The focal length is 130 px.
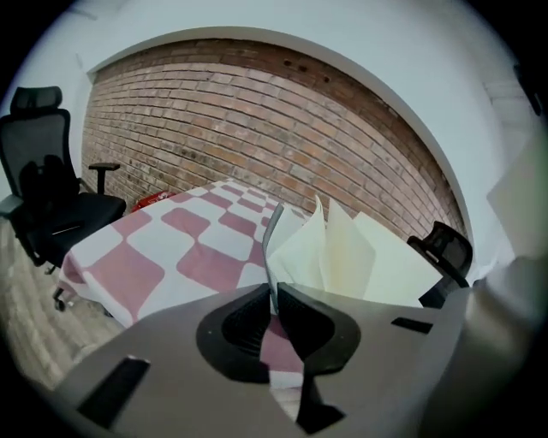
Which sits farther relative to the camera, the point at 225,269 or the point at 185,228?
the point at 185,228

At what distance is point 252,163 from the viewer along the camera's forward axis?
0.561 metres

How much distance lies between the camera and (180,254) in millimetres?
154

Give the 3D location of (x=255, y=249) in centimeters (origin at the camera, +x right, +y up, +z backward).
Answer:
(-3.3, -5.4, -23.5)

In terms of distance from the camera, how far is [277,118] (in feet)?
1.567

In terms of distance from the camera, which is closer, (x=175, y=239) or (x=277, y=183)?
(x=175, y=239)

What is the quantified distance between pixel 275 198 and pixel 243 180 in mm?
175

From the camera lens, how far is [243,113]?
474 mm

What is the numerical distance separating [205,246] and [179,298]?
9.0cm

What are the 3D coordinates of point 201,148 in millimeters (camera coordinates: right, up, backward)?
(-351, 352, -541)

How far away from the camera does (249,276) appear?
0.176 metres

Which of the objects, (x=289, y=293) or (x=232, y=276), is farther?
(x=232, y=276)

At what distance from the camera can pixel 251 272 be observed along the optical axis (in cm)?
18.4

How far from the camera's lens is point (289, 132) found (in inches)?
19.62

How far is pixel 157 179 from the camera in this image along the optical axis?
61.0 centimetres

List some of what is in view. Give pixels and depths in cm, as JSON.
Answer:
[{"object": "brick wall", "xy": [256, 128], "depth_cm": 50.0}]

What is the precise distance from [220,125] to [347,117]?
1.901 ft

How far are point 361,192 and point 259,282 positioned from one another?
2.146 feet
